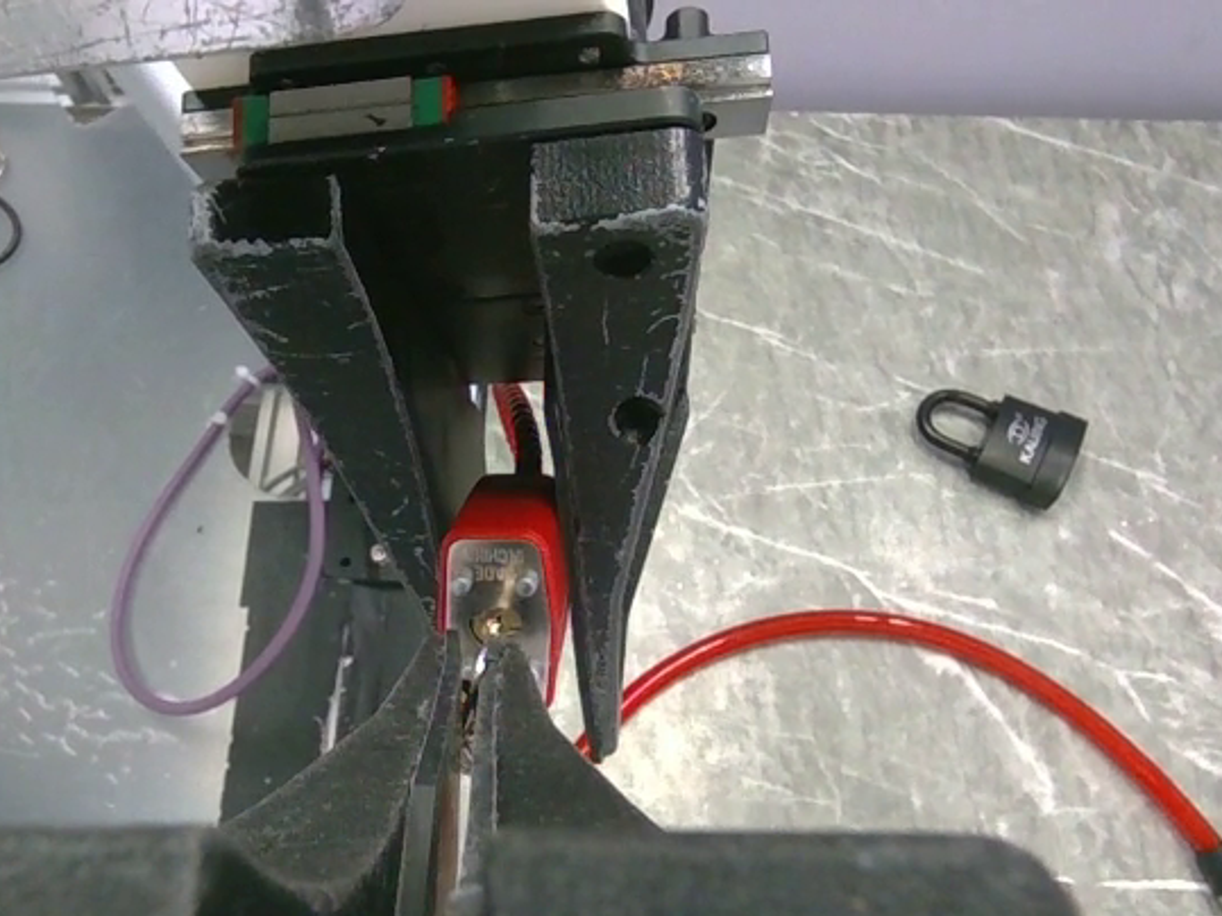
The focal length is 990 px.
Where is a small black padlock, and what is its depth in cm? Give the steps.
Position in the image: (1021, 463)
Edge pixels: (981, 483), (1009, 397)
Span in pixels = sqrt((1009 - 981)**2 + (483 - 397)**2) = 90 px
Real span ~ 5.3 cm
Distance from the camera = focal length * real span / span in pixels = 990 * 5.3 / 90 = 58.3 cm
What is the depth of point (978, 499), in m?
0.573
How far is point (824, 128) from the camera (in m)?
0.680
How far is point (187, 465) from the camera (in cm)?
58.9
